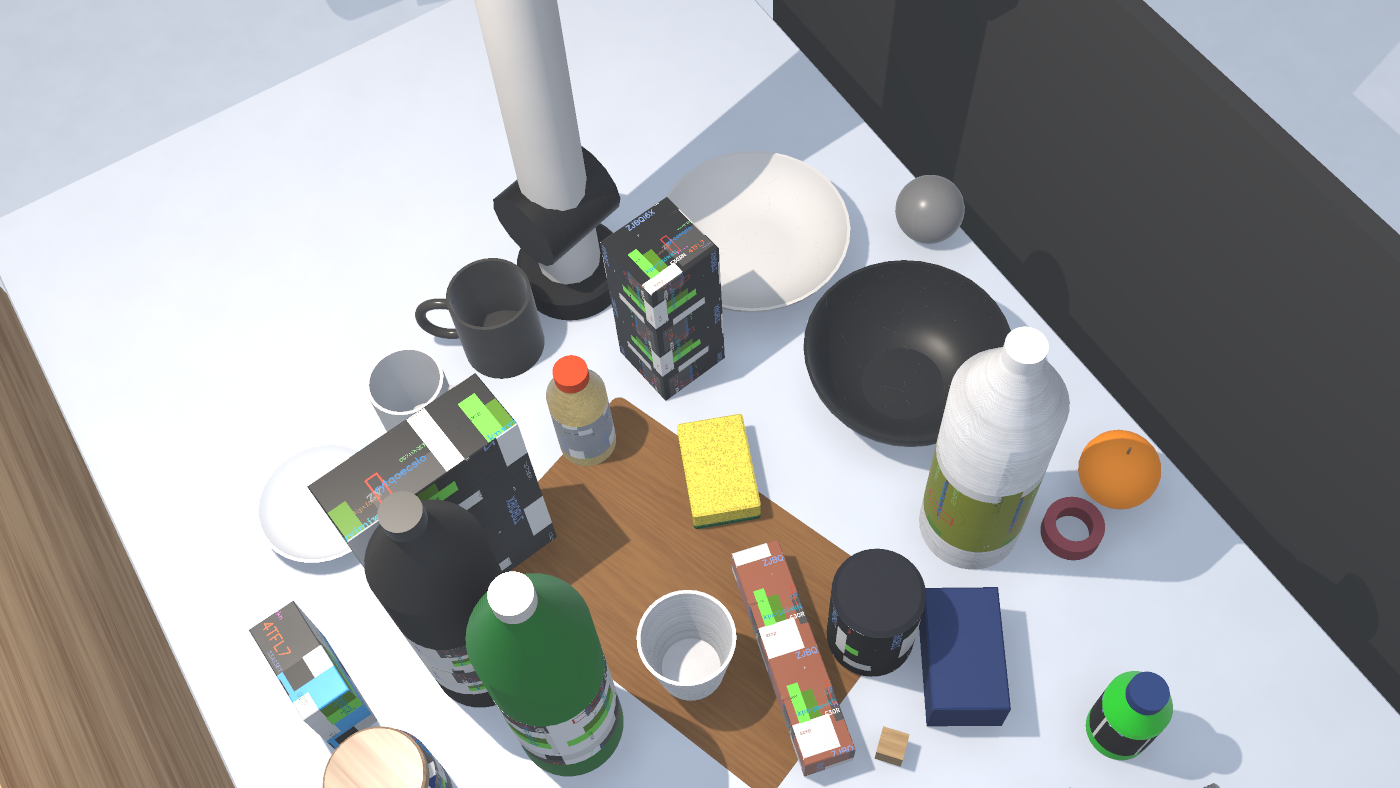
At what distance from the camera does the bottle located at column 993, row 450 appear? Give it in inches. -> 39.6
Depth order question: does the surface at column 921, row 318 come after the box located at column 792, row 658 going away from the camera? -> Yes.
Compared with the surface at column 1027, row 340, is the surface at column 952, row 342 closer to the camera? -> No.
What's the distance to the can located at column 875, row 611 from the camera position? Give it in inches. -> 42.5
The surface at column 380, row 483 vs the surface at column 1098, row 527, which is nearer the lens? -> surface at column 380, row 483
